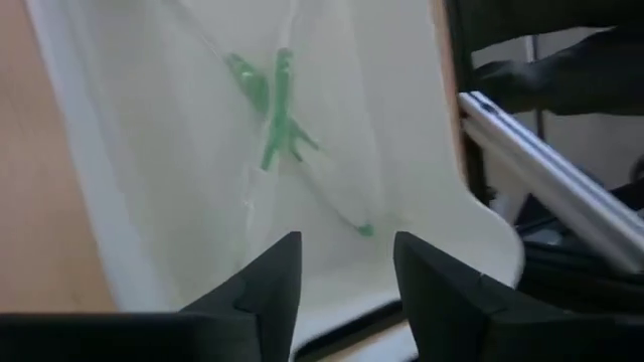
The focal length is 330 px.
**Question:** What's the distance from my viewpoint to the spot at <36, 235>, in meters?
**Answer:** Roughly 0.130 meters.

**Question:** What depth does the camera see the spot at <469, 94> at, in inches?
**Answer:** That's 9.1 inches.

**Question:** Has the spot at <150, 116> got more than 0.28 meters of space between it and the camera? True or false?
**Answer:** False

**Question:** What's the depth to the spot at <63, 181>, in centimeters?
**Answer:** It's roughly 13.4 centimeters from the lens.

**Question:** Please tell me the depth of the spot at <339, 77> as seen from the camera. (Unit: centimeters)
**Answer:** Its depth is about 17.8 centimeters.

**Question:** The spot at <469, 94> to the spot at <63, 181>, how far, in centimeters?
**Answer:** I get 24.0 centimeters.

